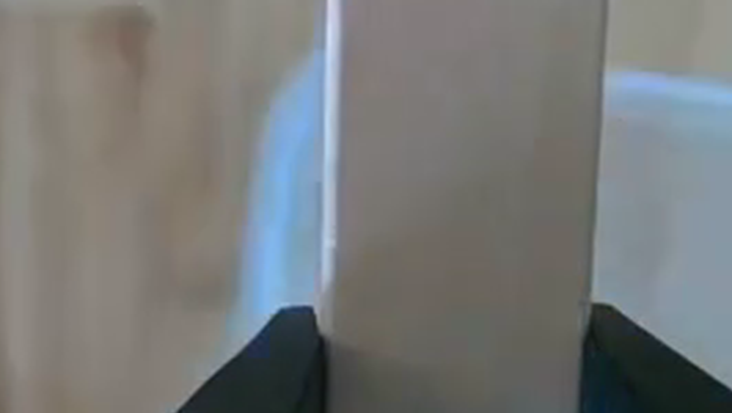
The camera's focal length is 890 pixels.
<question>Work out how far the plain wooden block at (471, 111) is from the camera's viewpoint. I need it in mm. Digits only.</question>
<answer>93</answer>
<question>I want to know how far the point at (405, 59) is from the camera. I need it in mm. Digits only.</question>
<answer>93</answer>
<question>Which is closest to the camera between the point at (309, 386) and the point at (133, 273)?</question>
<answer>point at (309, 386)</answer>
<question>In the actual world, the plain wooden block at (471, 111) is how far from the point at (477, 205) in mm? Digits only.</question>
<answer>10</answer>
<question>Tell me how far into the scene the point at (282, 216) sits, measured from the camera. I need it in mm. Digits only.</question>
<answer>222</answer>
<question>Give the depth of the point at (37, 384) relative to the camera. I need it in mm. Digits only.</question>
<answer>226</answer>
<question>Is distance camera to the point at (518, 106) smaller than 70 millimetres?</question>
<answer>No.</answer>
